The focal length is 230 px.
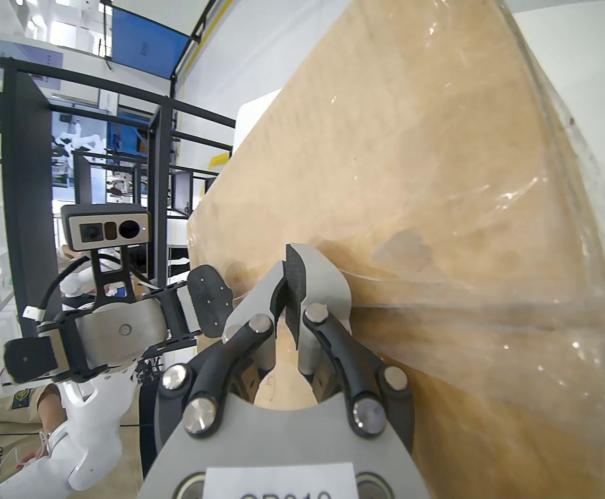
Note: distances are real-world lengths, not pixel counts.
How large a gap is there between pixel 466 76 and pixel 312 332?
110 mm

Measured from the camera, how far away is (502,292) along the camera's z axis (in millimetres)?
74

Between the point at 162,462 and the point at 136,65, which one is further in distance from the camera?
the point at 136,65

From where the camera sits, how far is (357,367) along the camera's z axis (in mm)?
67

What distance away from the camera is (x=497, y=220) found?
0.074 meters

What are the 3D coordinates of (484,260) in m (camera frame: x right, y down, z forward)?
(0.068, 0.002, 0.078)

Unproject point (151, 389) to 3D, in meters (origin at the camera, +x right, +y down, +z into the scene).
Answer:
(-0.489, 0.461, 0.782)

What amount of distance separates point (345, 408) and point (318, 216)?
10.2cm

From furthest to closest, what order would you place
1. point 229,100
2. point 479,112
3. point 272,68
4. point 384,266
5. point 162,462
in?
point 229,100 > point 272,68 > point 384,266 > point 479,112 > point 162,462

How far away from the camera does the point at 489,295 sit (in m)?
0.077

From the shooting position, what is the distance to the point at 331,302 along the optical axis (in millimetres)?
92

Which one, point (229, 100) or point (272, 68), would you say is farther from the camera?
point (229, 100)

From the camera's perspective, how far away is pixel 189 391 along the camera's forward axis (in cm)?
6.7

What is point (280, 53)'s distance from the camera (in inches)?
54.54

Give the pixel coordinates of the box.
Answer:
[401, 141]

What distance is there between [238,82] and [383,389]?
7.612 ft

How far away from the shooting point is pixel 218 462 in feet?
0.168

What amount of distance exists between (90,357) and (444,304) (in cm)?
22.6
